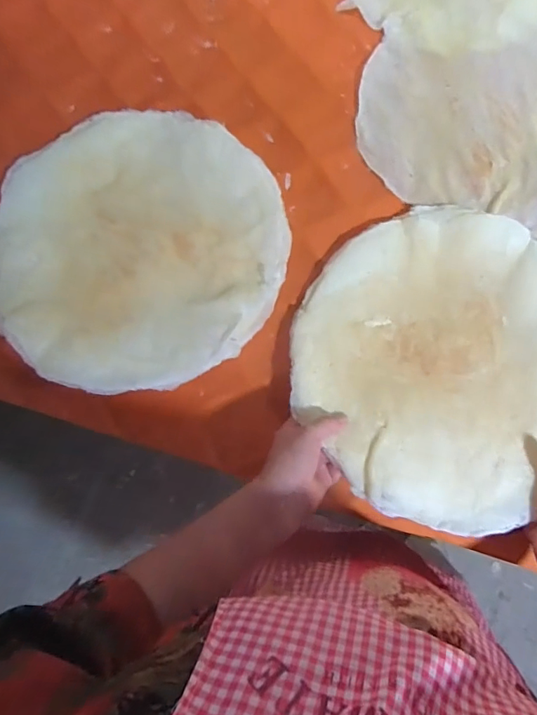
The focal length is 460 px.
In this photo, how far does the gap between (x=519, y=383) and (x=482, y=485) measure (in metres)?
0.127

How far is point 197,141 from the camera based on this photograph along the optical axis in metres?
0.603

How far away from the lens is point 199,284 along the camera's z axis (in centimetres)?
58.1

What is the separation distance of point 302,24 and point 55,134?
1.283ft

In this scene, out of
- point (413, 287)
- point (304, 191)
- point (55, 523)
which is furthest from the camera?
point (55, 523)

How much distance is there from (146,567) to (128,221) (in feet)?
1.353

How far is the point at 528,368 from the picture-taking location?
20.25 inches

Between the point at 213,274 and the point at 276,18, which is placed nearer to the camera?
the point at 213,274

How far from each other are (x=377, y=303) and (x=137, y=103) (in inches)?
17.85

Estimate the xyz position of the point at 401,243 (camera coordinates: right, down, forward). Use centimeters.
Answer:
(17.0, -14.5, 55.9)

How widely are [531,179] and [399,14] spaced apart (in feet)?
1.027

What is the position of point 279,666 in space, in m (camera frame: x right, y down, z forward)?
(0.008, 0.172, 0.267)

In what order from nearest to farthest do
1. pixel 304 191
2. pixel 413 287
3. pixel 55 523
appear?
pixel 413 287 → pixel 304 191 → pixel 55 523

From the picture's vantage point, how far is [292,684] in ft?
0.846

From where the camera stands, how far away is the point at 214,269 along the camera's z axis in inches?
22.96

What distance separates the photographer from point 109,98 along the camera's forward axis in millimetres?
663

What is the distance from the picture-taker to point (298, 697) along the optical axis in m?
0.251

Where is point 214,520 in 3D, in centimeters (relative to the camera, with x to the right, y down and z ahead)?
(-4.6, 14.3, 42.0)

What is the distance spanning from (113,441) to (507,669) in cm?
116.1

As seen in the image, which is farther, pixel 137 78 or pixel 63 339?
pixel 137 78

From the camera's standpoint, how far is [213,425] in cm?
56.8

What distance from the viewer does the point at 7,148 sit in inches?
25.98
